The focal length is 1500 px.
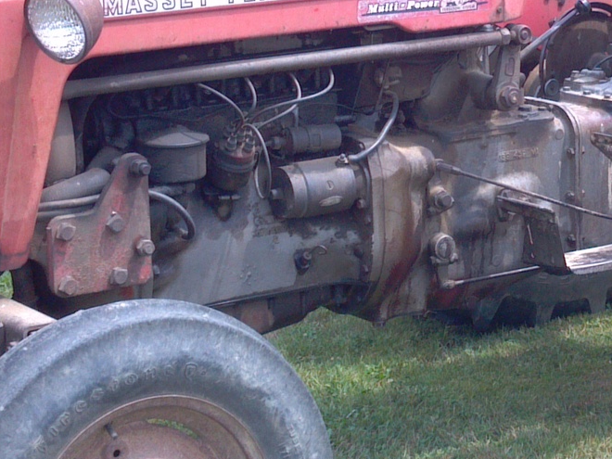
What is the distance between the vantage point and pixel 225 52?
3.21 meters

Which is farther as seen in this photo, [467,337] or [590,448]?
[467,337]

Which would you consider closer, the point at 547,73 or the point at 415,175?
the point at 415,175

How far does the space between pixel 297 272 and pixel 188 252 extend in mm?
280

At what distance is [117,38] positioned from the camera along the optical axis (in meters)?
2.98

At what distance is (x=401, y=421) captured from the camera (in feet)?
13.1

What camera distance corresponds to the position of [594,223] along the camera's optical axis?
3878 millimetres

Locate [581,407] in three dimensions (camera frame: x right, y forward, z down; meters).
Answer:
(0.75, 4.02, 0.48)

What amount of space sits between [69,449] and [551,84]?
7.07ft

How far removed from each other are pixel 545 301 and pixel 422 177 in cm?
117

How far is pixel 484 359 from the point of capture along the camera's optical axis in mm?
4515

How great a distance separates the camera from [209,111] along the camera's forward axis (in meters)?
3.28

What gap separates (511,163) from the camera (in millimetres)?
3704

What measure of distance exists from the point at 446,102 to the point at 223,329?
118 centimetres

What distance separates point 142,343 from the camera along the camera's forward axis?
8.45ft

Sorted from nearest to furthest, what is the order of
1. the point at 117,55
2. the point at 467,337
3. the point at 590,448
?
the point at 117,55 < the point at 590,448 < the point at 467,337

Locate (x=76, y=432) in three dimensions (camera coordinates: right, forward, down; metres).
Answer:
(-0.38, 2.56, 0.34)

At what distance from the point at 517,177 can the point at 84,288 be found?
118 cm

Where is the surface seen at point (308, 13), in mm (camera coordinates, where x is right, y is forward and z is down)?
(6, 3229, -467)

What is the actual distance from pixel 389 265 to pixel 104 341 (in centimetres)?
113

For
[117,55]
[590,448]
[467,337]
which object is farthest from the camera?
[467,337]

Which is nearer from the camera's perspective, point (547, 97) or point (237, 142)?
point (237, 142)

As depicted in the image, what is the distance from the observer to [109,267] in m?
3.13
